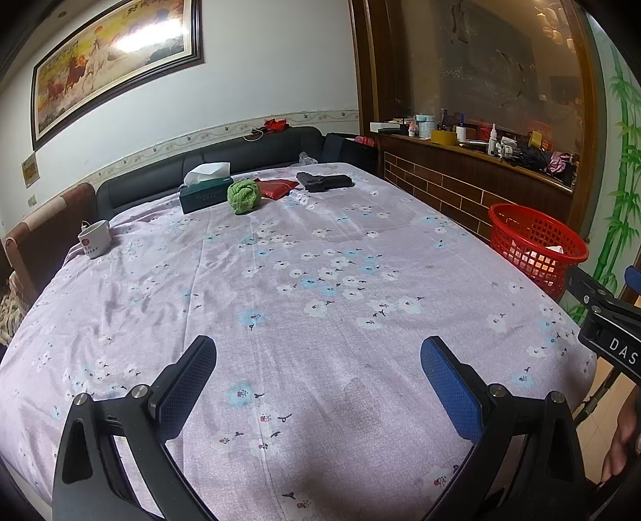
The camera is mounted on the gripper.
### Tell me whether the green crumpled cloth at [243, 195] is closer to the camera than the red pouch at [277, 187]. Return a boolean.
True

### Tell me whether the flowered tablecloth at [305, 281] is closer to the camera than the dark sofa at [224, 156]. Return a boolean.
True

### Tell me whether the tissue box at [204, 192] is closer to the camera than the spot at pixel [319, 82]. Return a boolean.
True

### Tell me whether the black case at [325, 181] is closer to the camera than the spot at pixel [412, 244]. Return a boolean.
False

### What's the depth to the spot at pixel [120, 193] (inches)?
49.7 inches.

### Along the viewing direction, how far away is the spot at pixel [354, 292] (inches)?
10.1 inches.

